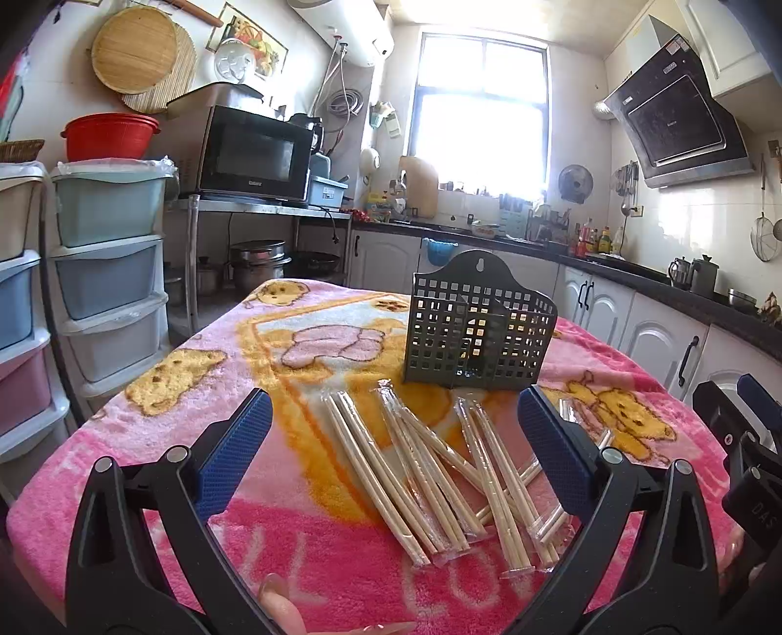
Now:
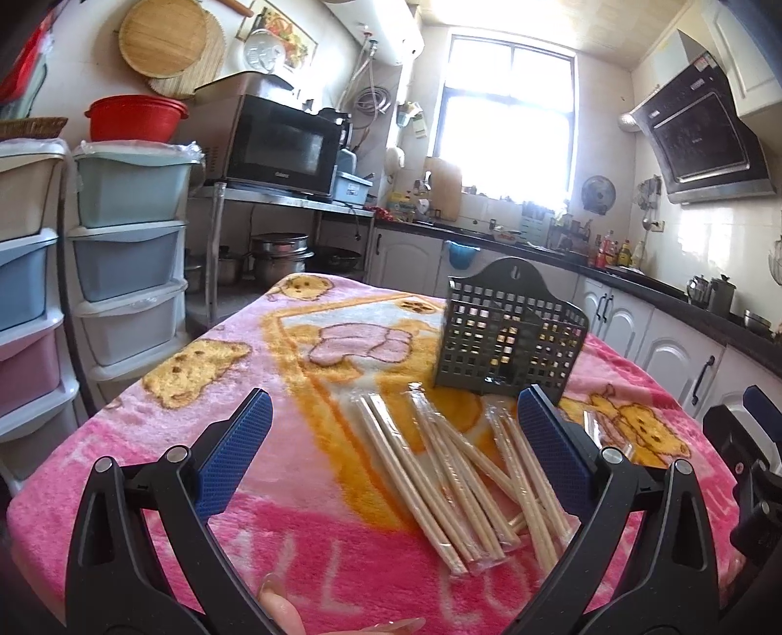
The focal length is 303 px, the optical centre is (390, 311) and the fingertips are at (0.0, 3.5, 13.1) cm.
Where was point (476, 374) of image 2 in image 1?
[445, 368]
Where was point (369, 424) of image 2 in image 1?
[336, 422]
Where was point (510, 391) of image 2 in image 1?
[480, 383]
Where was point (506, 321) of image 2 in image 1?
[474, 314]
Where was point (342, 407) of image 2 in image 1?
[312, 407]
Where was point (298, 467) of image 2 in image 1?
[268, 464]
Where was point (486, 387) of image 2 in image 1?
[456, 380]
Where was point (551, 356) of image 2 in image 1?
[522, 345]
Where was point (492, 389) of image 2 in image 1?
[463, 381]
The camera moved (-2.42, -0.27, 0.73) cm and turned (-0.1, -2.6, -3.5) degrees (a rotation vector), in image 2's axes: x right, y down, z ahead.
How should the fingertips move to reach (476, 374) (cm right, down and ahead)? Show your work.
In image 1: (445, 368)
Lens distortion: too large to triangulate
Depth by eye ≈ 33.7 cm
Right of the camera ≈ 10.1 cm
Down from the camera ≈ 7.4 cm
From the fingertips = (right, down, depth) - fingertips = (10.1, 7.4, 33.7) - (0.0, 3.5, 13.1) = (10.1, 3.9, 20.6) cm
Would the fingertips close on that exact spot? no
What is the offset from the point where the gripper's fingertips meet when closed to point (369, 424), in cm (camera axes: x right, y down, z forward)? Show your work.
In image 1: (336, 422)
Lens distortion: too large to triangulate
Depth by eye ≈ 25.7 cm
Right of the camera ≈ -1.9 cm
Down from the camera ≈ 10.1 cm
From the fingertips = (right, down, depth) - fingertips = (-1.9, 10.1, 25.7) - (0.0, 3.5, 13.1) = (-1.9, 6.6, 12.6) cm
Would the fingertips close on that exact spot? no
